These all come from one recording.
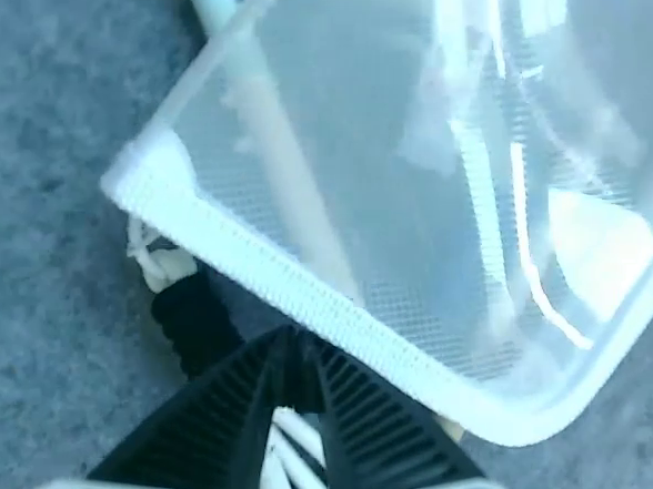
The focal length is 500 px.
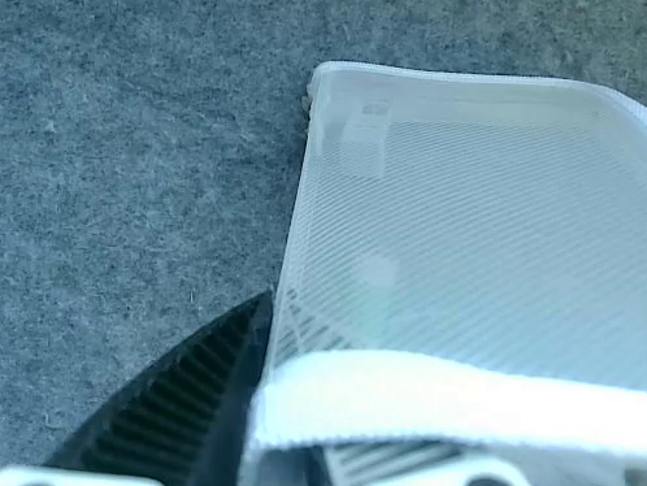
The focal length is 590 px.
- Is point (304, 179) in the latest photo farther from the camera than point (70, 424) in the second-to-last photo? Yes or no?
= Yes
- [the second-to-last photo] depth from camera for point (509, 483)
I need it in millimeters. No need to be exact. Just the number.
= 156
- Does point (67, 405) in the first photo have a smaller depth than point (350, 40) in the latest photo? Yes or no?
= Yes
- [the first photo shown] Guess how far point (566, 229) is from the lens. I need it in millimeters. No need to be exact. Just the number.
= 150
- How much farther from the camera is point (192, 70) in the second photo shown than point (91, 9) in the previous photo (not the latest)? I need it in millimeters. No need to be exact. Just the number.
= 127
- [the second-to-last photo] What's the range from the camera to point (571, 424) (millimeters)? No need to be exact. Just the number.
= 156
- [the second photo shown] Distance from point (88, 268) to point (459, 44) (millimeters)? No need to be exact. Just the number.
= 196
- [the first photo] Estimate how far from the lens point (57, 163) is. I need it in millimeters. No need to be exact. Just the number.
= 139
